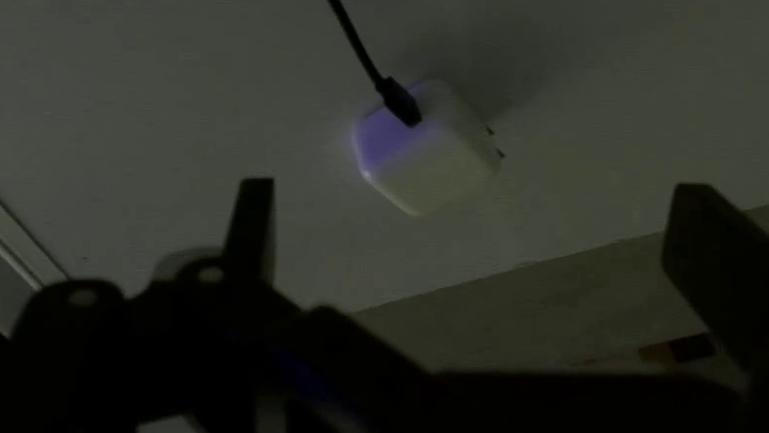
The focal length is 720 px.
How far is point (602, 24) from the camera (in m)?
0.282
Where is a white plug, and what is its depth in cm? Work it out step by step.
Position in the image: (427, 160)
Edges: (370, 183), (476, 116)
Size in pixels = sqrt((476 - 370)**2 + (183 - 116)**2) = 125 px
True size ~ 5.1 cm
Depth = focal length * true size / size in pixels = 720 * 5.1 / 125 = 29.4 cm
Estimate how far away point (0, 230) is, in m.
0.309
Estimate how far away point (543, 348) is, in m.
0.508
